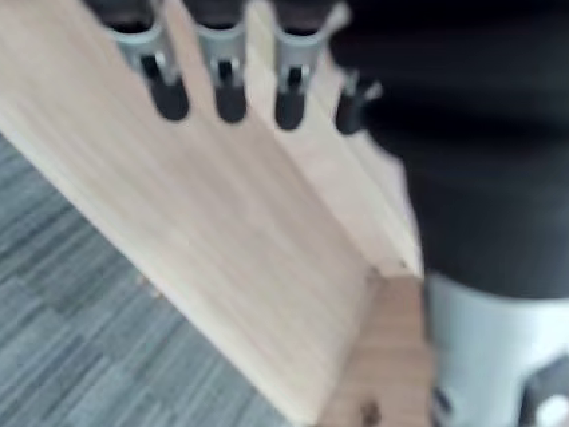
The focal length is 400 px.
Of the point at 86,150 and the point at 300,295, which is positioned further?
the point at 300,295

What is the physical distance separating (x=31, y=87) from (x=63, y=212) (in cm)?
17.2

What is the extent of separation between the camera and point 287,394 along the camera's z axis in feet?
2.301

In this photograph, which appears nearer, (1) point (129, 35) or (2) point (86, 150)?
(1) point (129, 35)

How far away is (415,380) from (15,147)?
2.263 feet

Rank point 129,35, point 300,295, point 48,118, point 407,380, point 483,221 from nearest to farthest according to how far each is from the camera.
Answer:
point 483,221, point 129,35, point 48,118, point 407,380, point 300,295

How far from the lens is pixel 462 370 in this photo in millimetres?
56

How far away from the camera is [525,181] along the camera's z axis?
0.149ft

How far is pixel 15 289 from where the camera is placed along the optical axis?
52.6 cm

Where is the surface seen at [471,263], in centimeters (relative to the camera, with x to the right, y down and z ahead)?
(2.5, 0.6, 5.4)

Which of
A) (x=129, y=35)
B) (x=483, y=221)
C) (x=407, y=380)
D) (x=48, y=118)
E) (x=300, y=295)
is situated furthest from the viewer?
(x=300, y=295)

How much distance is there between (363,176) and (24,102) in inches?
18.02

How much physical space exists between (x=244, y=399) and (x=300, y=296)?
20.2cm

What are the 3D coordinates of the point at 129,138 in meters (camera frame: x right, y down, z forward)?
(-0.231, -0.112, 0.598)

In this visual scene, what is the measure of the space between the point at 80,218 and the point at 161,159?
0.474ft

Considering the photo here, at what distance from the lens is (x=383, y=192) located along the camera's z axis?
1.054ft

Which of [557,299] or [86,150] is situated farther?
[86,150]

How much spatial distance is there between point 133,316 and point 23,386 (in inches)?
6.13

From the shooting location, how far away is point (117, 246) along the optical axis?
0.619 meters

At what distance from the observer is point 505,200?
48 millimetres

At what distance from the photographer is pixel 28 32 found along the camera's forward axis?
53.2 cm

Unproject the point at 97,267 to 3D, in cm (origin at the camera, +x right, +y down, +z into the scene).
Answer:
(-27.7, 7.8, 59.8)

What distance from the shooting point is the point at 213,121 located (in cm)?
70.4
